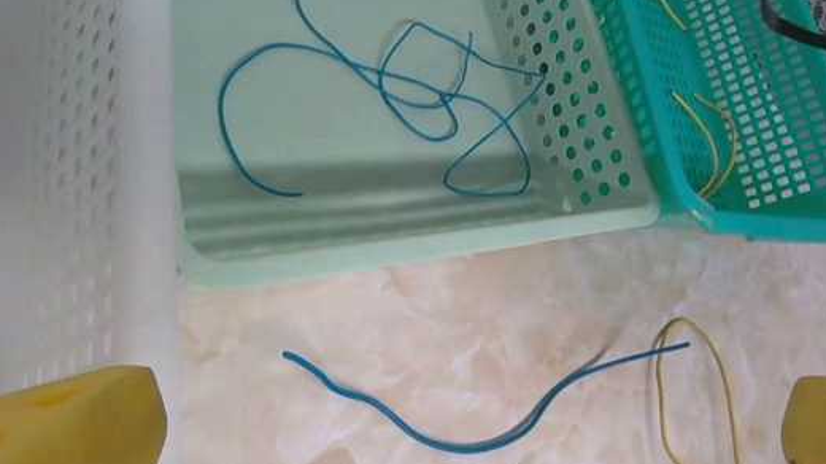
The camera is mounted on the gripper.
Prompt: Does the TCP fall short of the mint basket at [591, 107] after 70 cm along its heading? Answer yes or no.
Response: No

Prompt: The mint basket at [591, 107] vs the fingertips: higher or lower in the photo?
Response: Higher

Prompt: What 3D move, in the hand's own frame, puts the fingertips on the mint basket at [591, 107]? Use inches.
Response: Right 2.8 in; down 2.2 in; forward 11.3 in

